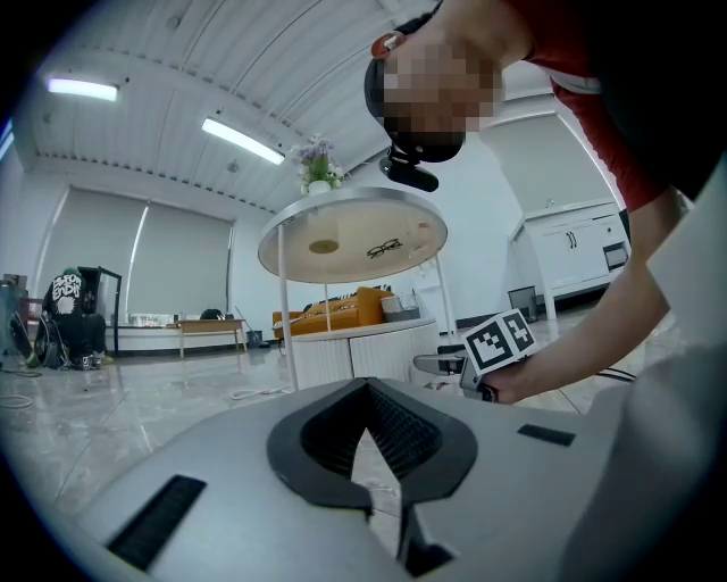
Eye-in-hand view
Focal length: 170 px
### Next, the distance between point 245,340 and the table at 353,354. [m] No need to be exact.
3.2

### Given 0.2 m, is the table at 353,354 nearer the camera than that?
No.

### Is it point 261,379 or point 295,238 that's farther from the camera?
point 261,379

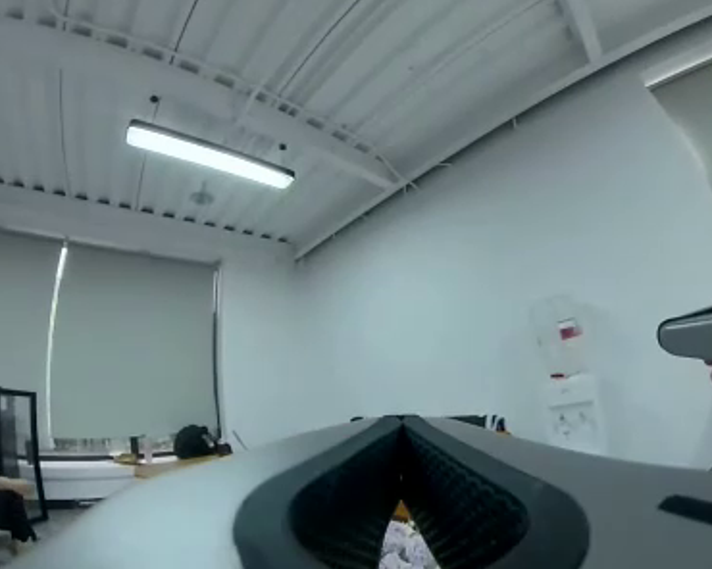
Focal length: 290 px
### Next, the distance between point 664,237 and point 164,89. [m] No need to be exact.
3.0

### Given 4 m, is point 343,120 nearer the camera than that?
Yes.

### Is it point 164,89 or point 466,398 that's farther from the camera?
point 466,398

